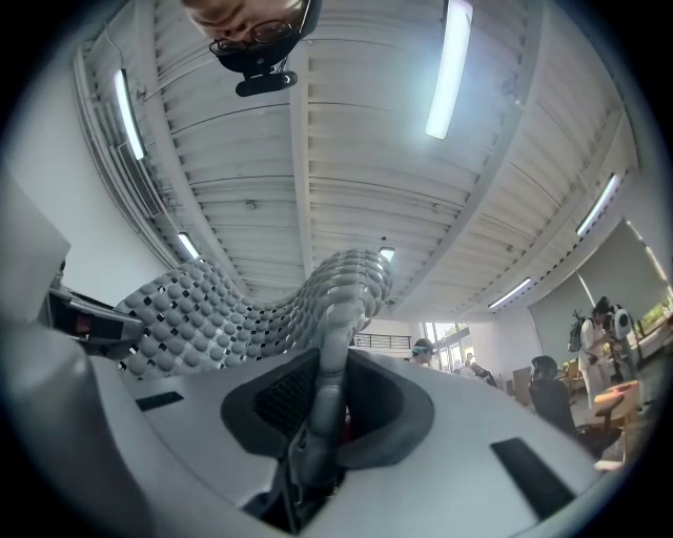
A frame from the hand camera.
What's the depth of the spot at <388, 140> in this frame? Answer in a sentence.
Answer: From the lens, the spot at <388, 140> is about 1.15 metres away.
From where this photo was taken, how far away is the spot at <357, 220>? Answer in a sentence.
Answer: Judging by eye, the spot at <357, 220> is 1.89 metres from the camera.
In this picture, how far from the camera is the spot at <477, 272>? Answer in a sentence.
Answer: The z-distance from the camera to the spot at <477, 272> is 2.34 metres.
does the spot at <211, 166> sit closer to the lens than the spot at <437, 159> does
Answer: nope
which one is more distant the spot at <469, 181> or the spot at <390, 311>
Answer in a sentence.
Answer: Given the spot at <469, 181> and the spot at <390, 311>, the farther one from the lens is the spot at <390, 311>.
